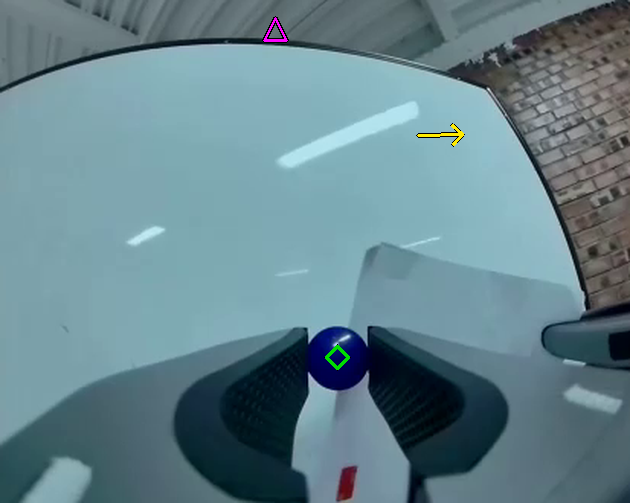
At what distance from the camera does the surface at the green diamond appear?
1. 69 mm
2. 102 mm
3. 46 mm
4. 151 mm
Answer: 2. 102 mm
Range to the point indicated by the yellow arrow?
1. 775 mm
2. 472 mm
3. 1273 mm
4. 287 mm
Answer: 4. 287 mm
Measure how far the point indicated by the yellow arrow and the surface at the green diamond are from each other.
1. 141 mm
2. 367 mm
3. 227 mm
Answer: 2. 367 mm
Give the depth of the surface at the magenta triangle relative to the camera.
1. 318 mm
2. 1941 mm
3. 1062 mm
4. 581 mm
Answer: 3. 1062 mm
